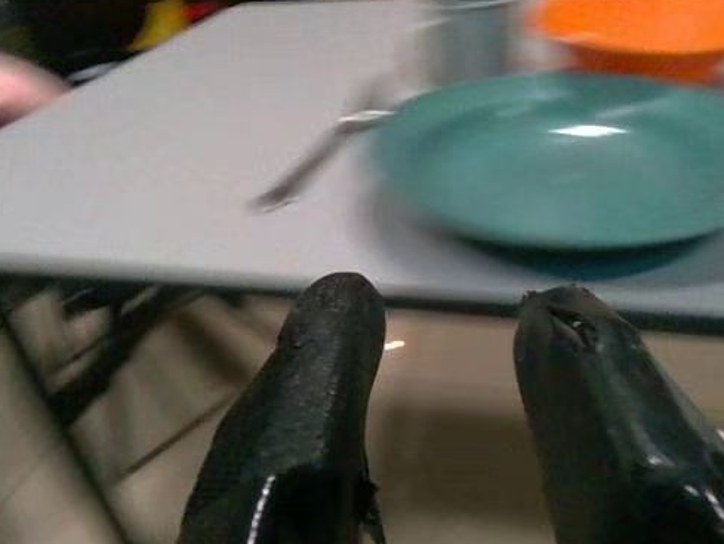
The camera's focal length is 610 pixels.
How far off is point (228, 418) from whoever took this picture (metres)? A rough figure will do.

Maybe 0.07 metres.

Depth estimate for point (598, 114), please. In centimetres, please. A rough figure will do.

About 41 centimetres.

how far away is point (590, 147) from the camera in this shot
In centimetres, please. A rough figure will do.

40 centimetres from the camera.

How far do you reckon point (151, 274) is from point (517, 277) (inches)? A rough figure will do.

Around 8 inches.

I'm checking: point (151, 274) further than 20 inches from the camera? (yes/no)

No

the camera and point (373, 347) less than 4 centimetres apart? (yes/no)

No

